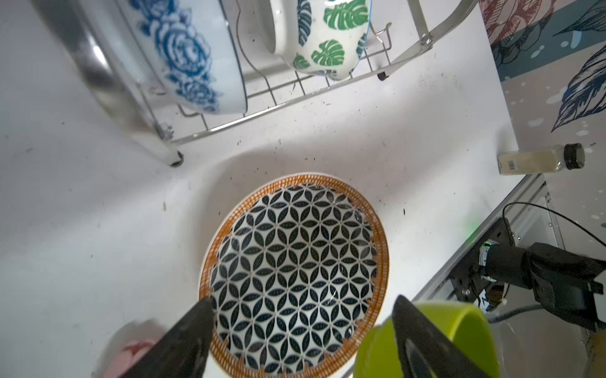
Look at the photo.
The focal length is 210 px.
(1) how do i move the hand so it points straight at the blue-floral bowl at x=183, y=55, left/right and up/down
Solution: 56 millimeters left, 94 millimeters up
(2) What's the move from fingertips to the green-leaf bowl at x=328, y=36, per gripper axis?
Solution: 20 millimeters right, 107 millimeters up, 111 millimeters forward
(3) Give me the range from the camera to the blue-floral bowl at x=183, y=55.
Solution: 104 millimeters
(4) From the tips of the fingers, how far is it to the geometric plate at x=292, y=261?
Solution: 147 millimeters
